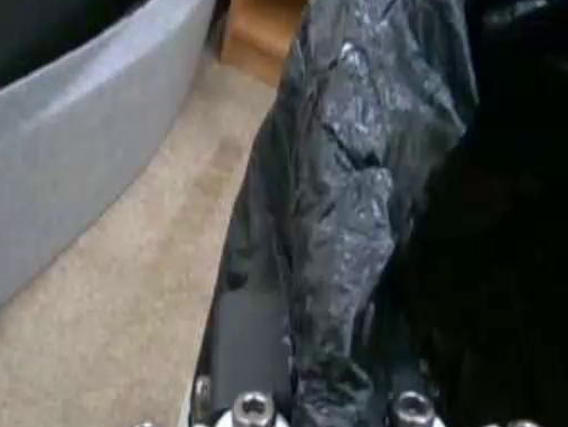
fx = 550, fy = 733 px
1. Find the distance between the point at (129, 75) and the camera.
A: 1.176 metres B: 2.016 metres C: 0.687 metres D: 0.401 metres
C: 0.687 metres
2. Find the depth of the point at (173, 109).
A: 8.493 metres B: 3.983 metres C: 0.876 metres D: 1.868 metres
C: 0.876 metres
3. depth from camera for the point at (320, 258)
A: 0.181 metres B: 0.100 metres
B: 0.100 metres
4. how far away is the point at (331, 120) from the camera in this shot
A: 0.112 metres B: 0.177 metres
A: 0.112 metres
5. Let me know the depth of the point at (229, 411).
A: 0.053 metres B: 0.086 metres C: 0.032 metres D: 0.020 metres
B: 0.086 metres
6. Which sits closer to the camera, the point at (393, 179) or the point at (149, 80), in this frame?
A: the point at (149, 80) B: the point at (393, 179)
B: the point at (393, 179)
